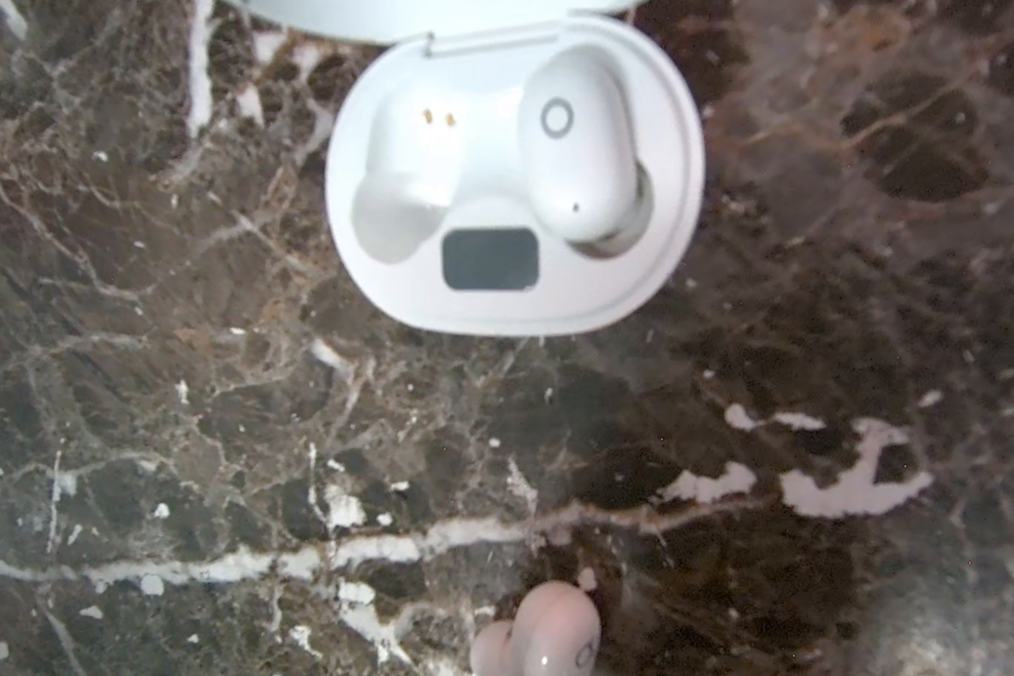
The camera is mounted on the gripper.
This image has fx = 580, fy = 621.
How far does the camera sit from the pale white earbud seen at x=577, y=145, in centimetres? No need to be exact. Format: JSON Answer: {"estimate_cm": 7}
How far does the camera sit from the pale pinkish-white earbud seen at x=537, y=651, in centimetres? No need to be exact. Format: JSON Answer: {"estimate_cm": 10}
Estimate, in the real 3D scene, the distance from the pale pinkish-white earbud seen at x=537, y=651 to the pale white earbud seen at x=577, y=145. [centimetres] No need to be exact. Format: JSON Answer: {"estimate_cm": 8}
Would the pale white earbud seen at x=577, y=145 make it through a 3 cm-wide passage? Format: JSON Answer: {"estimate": true}
